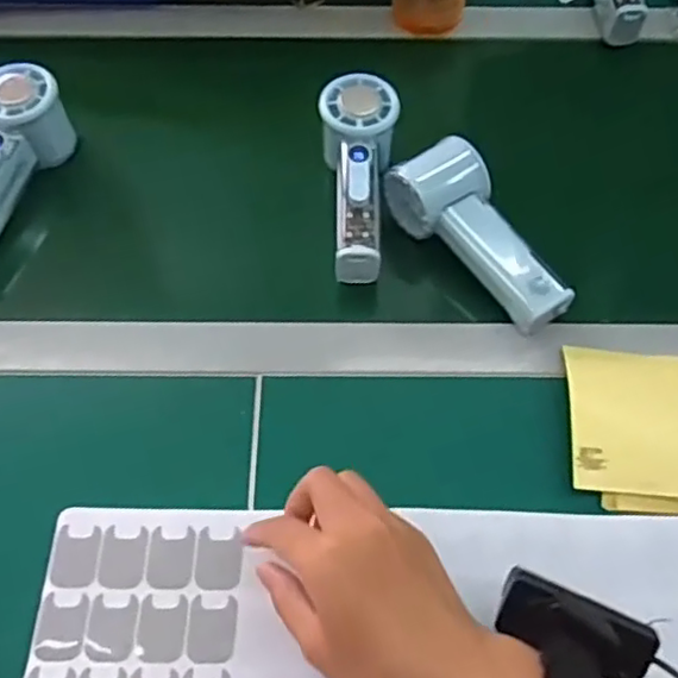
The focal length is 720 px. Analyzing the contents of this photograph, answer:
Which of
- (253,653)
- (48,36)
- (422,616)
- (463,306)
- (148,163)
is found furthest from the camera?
(148,163)

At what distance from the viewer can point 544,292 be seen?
47.6 centimetres

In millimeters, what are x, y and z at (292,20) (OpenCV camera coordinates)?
(-44, -300, 681)

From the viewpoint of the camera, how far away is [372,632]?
0.310 metres

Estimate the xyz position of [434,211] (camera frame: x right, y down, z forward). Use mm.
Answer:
(67, -89, 505)

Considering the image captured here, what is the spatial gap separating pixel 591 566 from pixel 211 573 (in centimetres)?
21.4

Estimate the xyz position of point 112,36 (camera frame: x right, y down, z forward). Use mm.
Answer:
(-216, -288, 691)

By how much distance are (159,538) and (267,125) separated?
477 mm

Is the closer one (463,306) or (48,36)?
(463,306)

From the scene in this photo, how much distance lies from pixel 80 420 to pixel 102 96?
1.163ft

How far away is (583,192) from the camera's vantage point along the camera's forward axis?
0.741 meters

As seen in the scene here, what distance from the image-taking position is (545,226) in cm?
77.9

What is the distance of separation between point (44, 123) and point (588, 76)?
1.573 feet

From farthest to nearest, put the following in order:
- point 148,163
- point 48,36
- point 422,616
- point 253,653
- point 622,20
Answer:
point 148,163
point 48,36
point 622,20
point 253,653
point 422,616

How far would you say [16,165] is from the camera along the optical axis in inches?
21.02

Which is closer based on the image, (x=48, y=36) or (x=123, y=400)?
(x=123, y=400)

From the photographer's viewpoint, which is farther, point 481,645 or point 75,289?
point 75,289

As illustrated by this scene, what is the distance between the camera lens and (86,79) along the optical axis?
70.9 centimetres

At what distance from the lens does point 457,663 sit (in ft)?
1.005

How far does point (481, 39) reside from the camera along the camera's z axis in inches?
26.97

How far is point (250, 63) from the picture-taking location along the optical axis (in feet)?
2.356

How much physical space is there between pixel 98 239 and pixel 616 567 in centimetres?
60.3

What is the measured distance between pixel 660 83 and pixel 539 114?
0.111 meters
